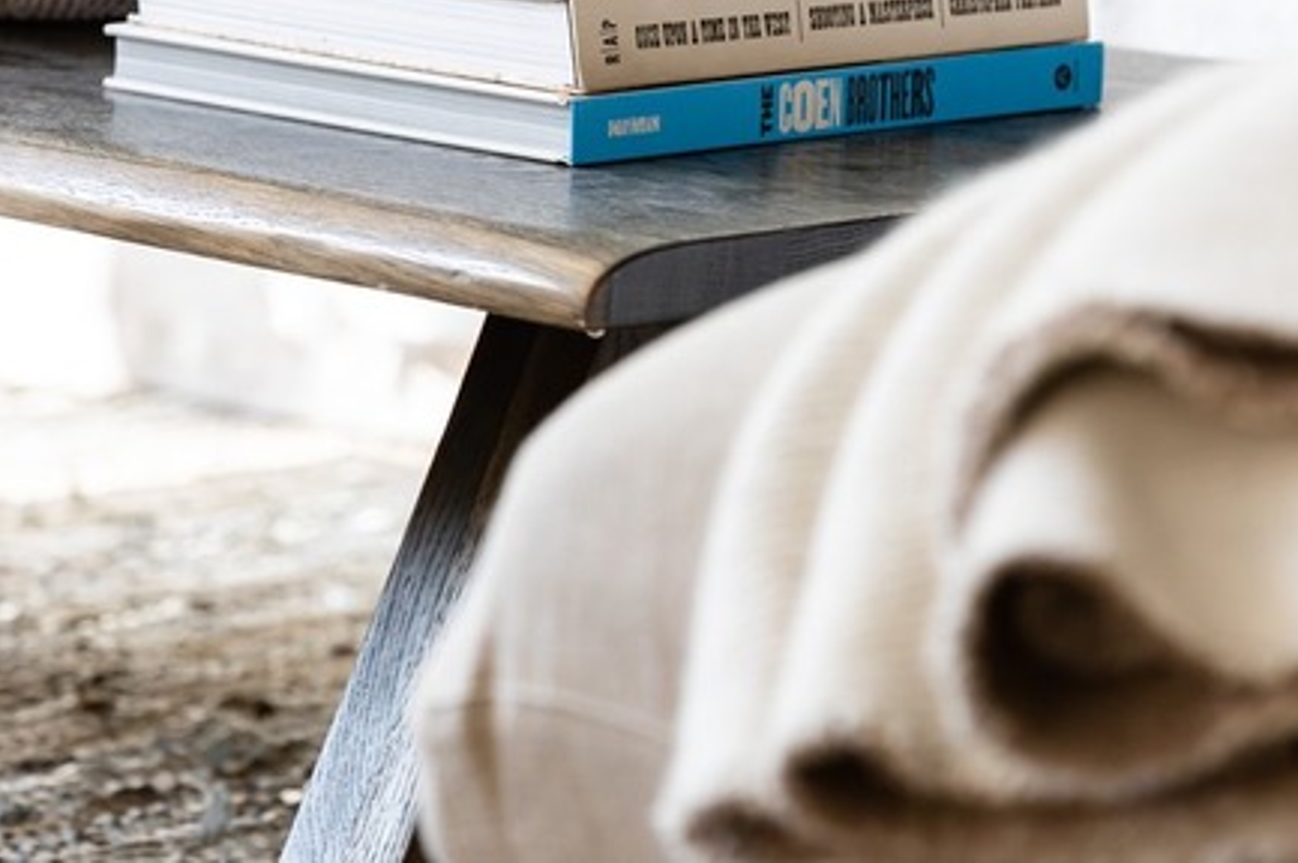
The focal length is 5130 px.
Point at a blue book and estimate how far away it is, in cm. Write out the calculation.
Location: (601, 112)
Edges: (106, 85), (1095, 103)
Span in pixels = sqrt((1095 - 106)^2 + (103 - 85)^2) = 989 px
Real span ≈ 37.8 cm
Depth = focal length * real span / span in pixels = 5130 * 37.8 / 989 = 196.1 cm
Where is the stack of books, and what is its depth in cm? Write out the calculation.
Location: (613, 34)
Edges: (118, 34), (1098, 43)
Span in pixels = sqrt((1098 - 118)^2 + (43 - 34)^2) = 980 px
Real span ≈ 37.4 cm
Depth = focal length * real span / span in pixels = 5130 * 37.4 / 980 = 195.8 cm
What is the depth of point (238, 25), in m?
1.984
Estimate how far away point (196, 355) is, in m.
3.256
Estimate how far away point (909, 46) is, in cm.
199.1
